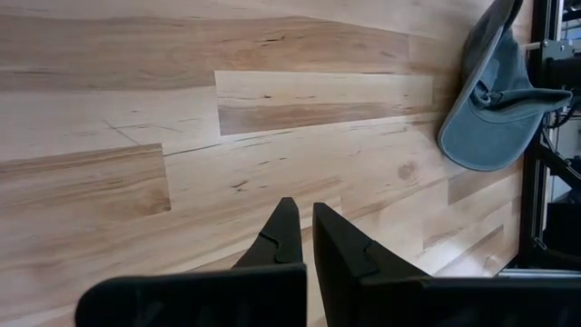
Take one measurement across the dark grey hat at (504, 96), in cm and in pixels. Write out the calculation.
Real size ≈ 14.3 cm
Edge pixels: (462, 58), (537, 126)
Apparent size = sqrt((537 - 462)^2 + (126 - 58)^2) = 101 px
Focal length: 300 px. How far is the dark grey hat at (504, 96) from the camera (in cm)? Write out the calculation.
Distance from the camera = focal length * real size / apparent size = 300 * 14.3 / 101 = 42.5 cm
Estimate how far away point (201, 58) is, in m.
0.198
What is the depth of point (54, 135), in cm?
15.6
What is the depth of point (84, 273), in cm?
17.3
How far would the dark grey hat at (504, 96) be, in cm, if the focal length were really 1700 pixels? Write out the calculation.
Distance from the camera = focal length * real size / apparent size = 1700 * 14.3 / 101 = 240.7 cm
